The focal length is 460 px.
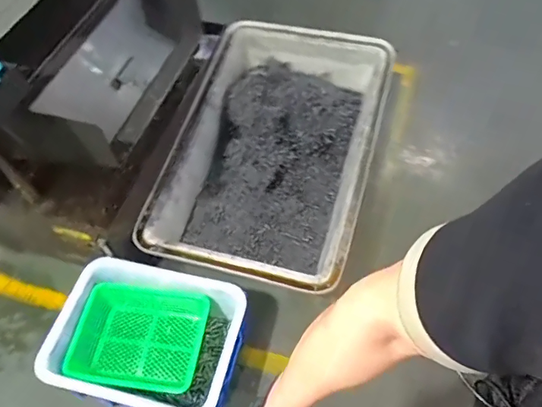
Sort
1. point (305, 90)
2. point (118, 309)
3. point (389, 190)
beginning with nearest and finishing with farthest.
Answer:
point (118, 309) < point (305, 90) < point (389, 190)

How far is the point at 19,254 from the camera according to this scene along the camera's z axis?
5.139 feet

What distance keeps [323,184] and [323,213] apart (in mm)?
107

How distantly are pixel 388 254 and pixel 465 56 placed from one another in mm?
943

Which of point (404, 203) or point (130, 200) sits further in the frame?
point (404, 203)

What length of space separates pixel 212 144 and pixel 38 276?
74.2 cm

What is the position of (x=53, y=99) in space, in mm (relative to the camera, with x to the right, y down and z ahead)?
(-595, -283, 1263)

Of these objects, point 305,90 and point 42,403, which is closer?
point 42,403

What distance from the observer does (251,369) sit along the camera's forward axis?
4.403 feet

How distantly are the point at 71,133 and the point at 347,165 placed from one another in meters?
0.855

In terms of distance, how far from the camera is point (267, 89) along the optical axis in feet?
5.504

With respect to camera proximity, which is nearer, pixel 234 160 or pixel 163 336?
pixel 163 336

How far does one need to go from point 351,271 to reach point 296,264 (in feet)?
2.130

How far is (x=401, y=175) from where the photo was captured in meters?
1.793

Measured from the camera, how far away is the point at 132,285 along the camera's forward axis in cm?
132.3

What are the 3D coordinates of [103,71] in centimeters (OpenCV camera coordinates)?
(-45.6, -35.9, 125.7)

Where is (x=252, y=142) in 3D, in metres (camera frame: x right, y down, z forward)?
(-0.065, -0.213, 1.612)

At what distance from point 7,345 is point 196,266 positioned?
63.2 cm

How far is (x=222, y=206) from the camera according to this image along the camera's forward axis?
158.7 cm

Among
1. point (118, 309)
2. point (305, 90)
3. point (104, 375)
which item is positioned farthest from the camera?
point (305, 90)

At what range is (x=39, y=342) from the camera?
4.423 feet

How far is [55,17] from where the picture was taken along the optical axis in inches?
56.51

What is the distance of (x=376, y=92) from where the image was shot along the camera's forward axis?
61.63 inches
